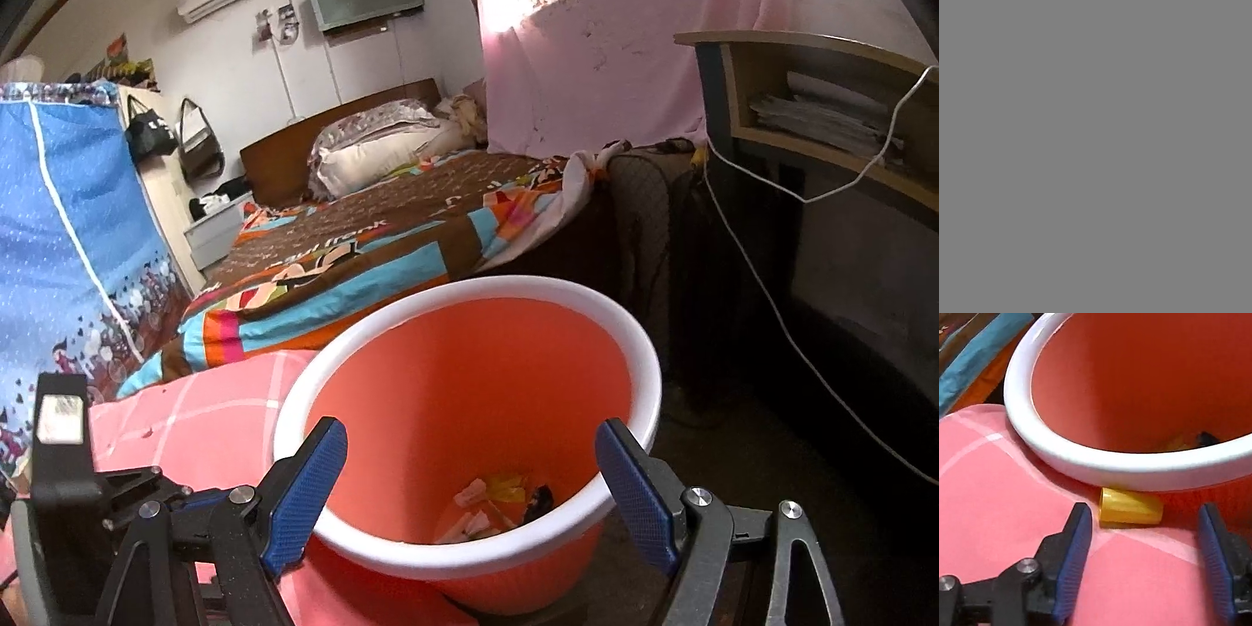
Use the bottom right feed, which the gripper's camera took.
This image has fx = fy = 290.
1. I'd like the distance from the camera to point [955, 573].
11.0 centimeters
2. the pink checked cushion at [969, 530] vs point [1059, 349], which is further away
Point [1059, 349]
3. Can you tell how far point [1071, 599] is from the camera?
8.6 centimeters
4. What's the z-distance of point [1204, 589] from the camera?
9.6 centimeters
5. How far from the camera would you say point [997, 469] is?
15.3 centimeters
